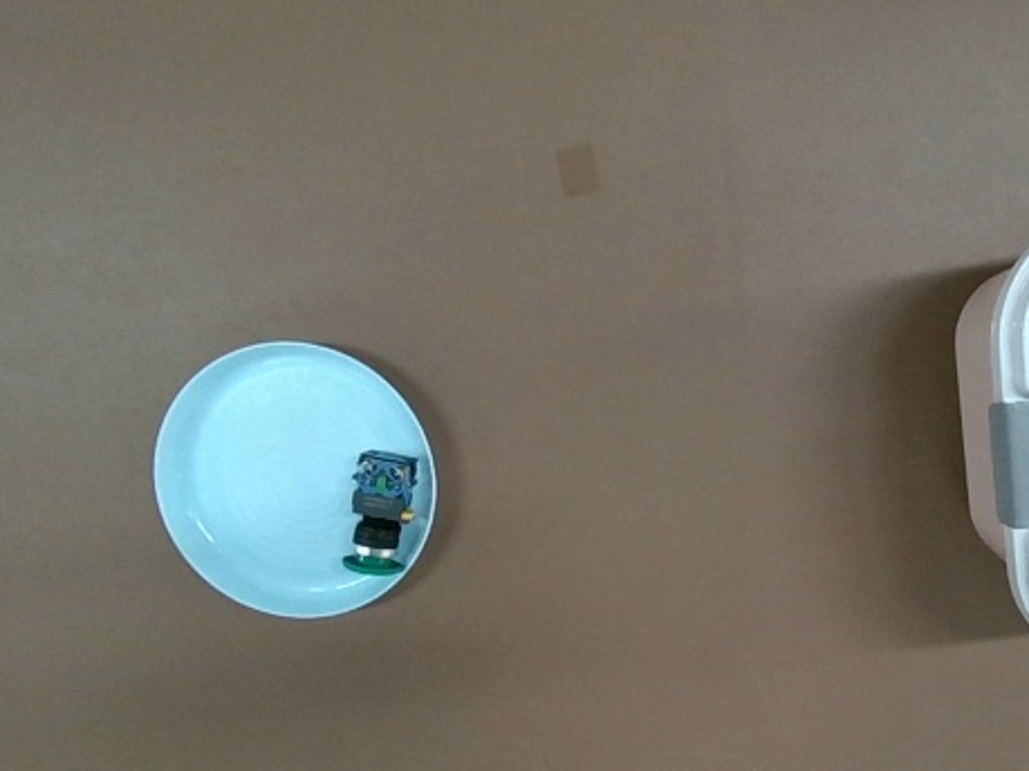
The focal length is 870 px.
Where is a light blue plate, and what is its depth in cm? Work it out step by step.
Position in the image: (263, 438)
Opposite edges: (155, 480), (436, 480)
Apparent span = 436 - 155 = 281 px
True span ≈ 18.7 cm
Distance = focal length × true span / apparent span = 870 × 18.7 / 281 = 57.9 cm
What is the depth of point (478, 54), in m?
0.54
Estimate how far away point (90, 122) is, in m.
0.55
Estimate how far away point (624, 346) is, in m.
0.57
